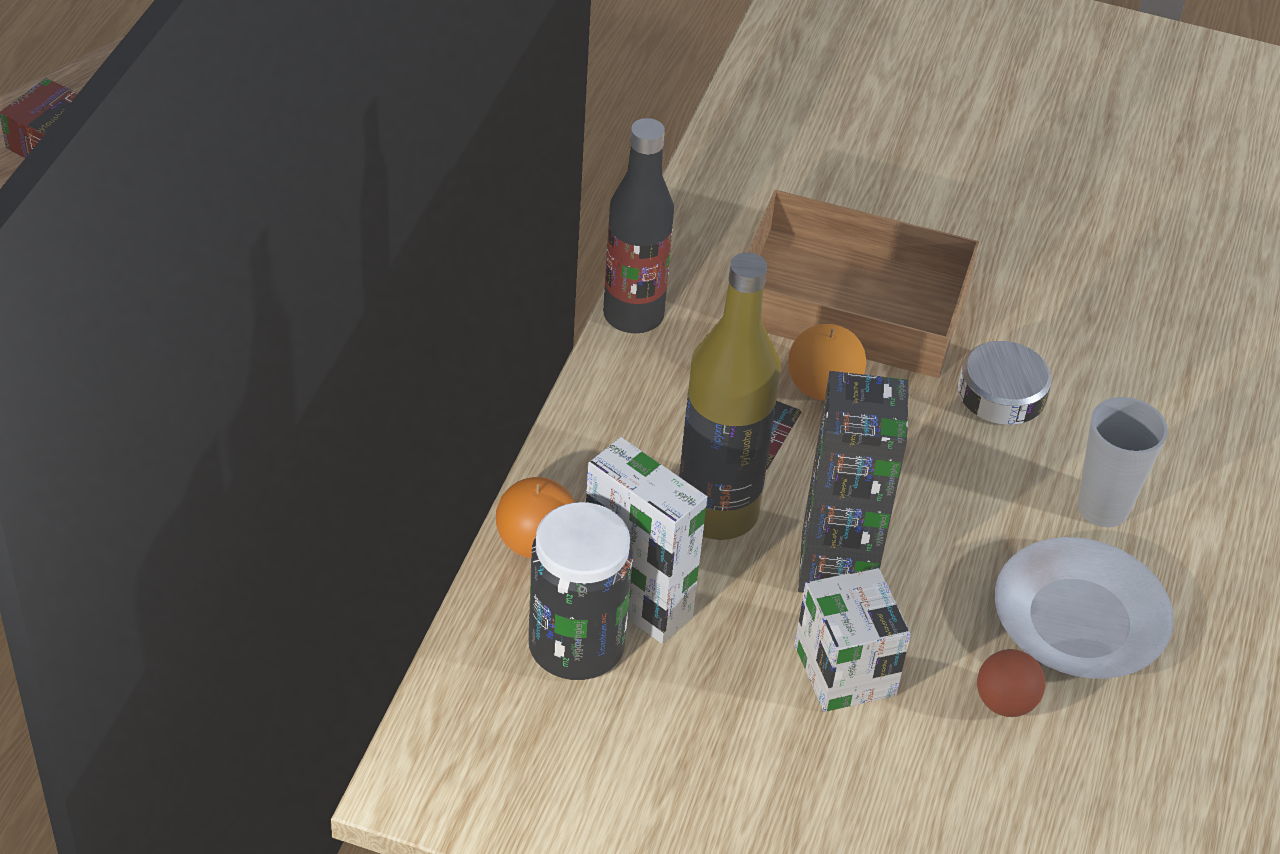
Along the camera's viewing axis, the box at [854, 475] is 1.89 m out.
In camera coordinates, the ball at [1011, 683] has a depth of 1.89 m.
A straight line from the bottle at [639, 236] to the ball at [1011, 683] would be 0.55 m long.
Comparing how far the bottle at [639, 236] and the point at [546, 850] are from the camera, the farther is the bottle at [639, 236].
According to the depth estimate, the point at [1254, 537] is 2.08 m from the camera.
